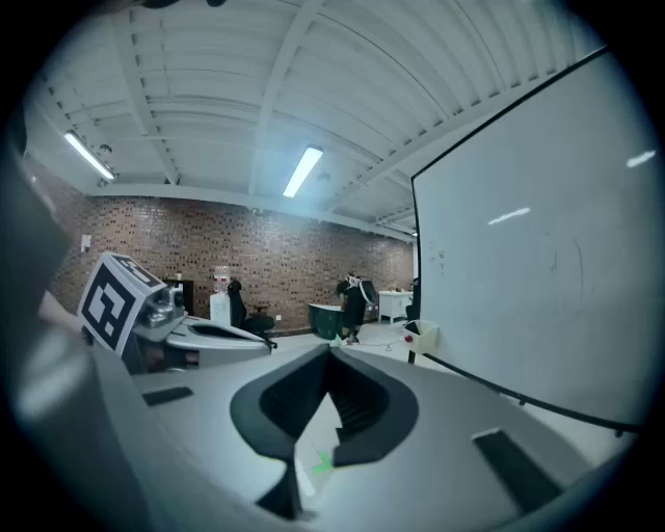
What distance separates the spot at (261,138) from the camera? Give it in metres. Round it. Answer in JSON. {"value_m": 1.45}
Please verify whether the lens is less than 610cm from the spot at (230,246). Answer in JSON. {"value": true}
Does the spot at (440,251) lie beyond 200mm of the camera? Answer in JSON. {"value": true}
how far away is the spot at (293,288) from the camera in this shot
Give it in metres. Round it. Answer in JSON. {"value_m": 3.00}
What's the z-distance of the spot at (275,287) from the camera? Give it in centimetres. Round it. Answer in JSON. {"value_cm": 283}
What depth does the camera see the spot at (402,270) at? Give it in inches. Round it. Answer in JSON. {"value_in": 187}
